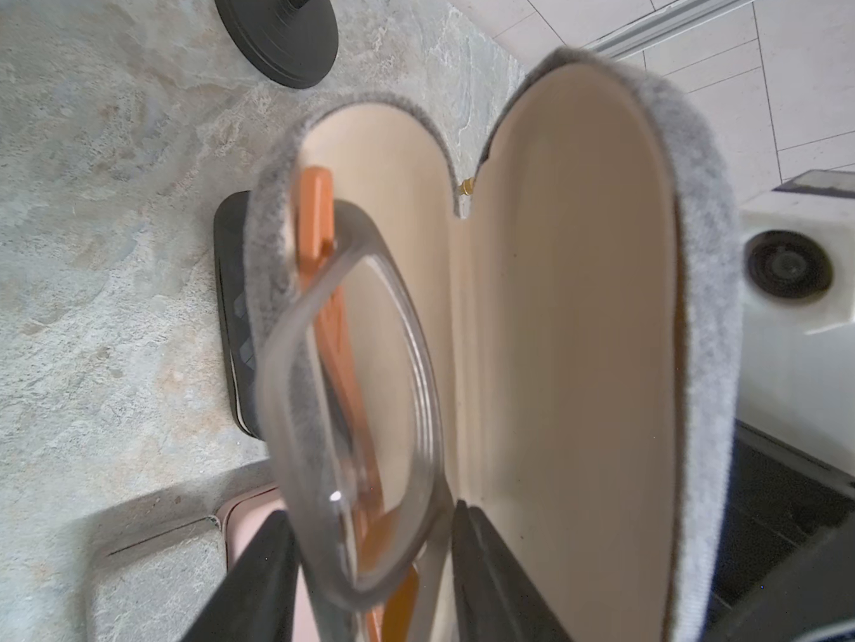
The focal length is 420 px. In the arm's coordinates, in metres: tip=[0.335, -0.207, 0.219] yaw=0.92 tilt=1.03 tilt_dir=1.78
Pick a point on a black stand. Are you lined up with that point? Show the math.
Black stand: at (276, 18)
Going straight down, the gripper lands at: (102, 446)
Error right in the picture ≈ 0.072 m
Error up in the picture ≈ 0.293 m
Picture right, in the arm's axes = (cos(yaw), sin(yaw)) = (cos(0.92), sin(0.92)) = (0.606, 0.796)
Picture up, in the arm's axes = (-sin(yaw), cos(yaw)) = (-0.796, 0.606)
Move = error right * picture right + error up * picture up = 0.072 * (0.606, 0.796) + 0.293 * (-0.796, 0.606) = (-0.190, 0.235) m
Target = tip + move = (0.335, -0.207) + (-0.190, 0.235) = (0.145, 0.028) m
Length of the move = sqrt((-0.190)^2 + 0.235^2) = 0.302 m
Lined up (within 0.02 m)? 0.302 >= 0.02, so no
